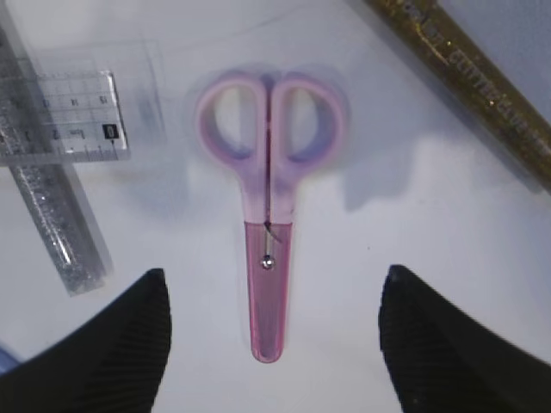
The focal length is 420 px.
Say how far the tool tip is from the pink scissors at <269, 216>.
Answer:
42 mm
